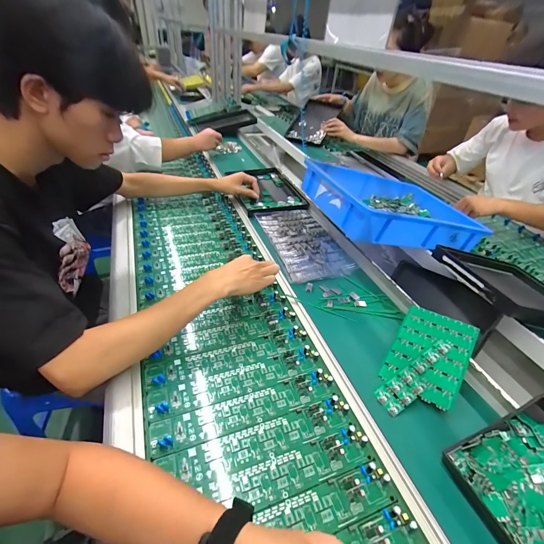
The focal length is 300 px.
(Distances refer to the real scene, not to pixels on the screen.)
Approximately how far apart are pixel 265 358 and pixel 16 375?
1.704 feet

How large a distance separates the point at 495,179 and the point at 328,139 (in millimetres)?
944

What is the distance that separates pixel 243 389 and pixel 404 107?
1651 millimetres

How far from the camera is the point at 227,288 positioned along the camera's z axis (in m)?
0.52

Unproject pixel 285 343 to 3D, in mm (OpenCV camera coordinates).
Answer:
(25, 135, 569)

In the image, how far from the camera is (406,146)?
1.56 m

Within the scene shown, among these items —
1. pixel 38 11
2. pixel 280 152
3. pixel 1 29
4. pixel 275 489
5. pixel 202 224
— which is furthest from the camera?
pixel 280 152

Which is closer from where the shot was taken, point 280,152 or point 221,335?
point 221,335

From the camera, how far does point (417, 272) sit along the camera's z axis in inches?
28.85

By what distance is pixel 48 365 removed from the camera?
16.06 inches

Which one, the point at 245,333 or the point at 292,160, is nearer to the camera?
the point at 245,333

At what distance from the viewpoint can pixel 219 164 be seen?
5.043ft

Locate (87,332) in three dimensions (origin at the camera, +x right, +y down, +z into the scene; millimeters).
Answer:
(-271, 89, 442)

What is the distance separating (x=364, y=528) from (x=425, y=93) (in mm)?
1717

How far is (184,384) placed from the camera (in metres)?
0.49

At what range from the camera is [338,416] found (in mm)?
465

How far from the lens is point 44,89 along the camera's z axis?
477mm

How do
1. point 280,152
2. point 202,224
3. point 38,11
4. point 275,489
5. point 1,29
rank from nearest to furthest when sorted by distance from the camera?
point 275,489
point 38,11
point 1,29
point 202,224
point 280,152

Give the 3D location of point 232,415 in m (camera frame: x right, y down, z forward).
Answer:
(-0.060, 0.217, 0.456)

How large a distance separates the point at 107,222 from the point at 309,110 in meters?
1.43

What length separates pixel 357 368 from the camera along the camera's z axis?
532 millimetres

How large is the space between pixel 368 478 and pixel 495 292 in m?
0.37

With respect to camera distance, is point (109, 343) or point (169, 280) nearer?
point (109, 343)
